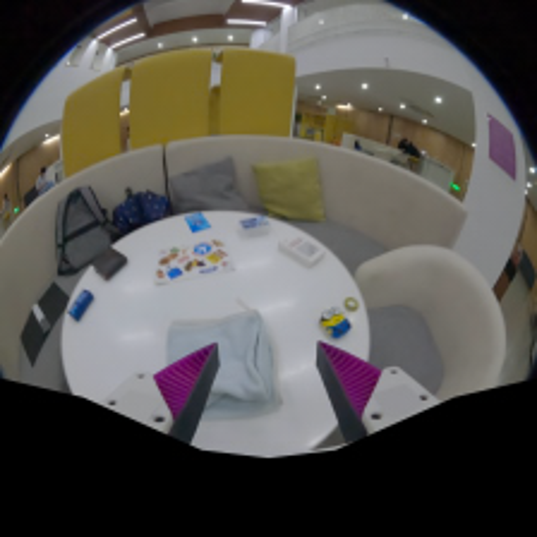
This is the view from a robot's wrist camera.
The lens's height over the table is 36.7 centimetres.
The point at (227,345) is 1.7 centimetres above the table.
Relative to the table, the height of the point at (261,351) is 1.7 centimetres.
